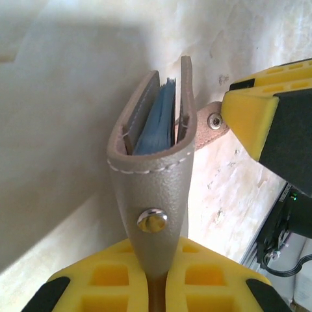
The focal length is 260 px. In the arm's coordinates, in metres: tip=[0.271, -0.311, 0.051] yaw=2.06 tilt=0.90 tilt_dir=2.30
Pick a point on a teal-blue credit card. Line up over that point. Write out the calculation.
Teal-blue credit card: pixel (157, 123)
Going straight down, the gripper lands at: (95, 220)
Error right in the picture ≈ -0.003 m
Error up in the picture ≈ 0.048 m
Picture right, in the arm's axes = (cos(yaw), sin(yaw)) = (cos(2.06), sin(2.06)) = (-0.470, 0.883)
Picture up, in the arm's axes = (-sin(yaw), cos(yaw)) = (-0.883, -0.470)
Move = error right × picture right + error up × picture up = -0.003 × (-0.470, 0.883) + 0.048 × (-0.883, -0.470) = (-0.041, -0.025) m
Target = tip + move = (0.271, -0.311) + (-0.041, -0.025) = (0.230, -0.336) m
Distance to move = √((-0.041)² + (-0.025)²) = 0.048 m
Lined up before the move (within 0.02 m)? 0.048 ≥ 0.02, so no
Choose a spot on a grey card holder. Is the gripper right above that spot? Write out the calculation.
Grey card holder: pixel (153, 182)
Going straight down, the gripper lands at: (95, 220)
Error right in the picture ≈ -0.025 m (as if seen from straight overhead; perspective puts the point's pixel right of the landing spot)
Error up in the picture ≈ 0.040 m
Picture right, in the arm's axes = (cos(yaw), sin(yaw)) = (cos(2.06), sin(2.06)) = (-0.470, 0.883)
Picture up, in the arm's axes = (-sin(yaw), cos(yaw)) = (-0.883, -0.470)
Move = error right × picture right + error up × picture up = -0.025 × (-0.470, 0.883) + 0.040 × (-0.883, -0.470) = (-0.024, -0.041) m
Target = tip + move = (0.271, -0.311) + (-0.024, -0.041) = (0.247, -0.352) m
Distance to move = √((-0.024)² + (-0.041)²) = 0.048 m
Lined up (within 0.02 m)? 0.048 ≥ 0.02, so no
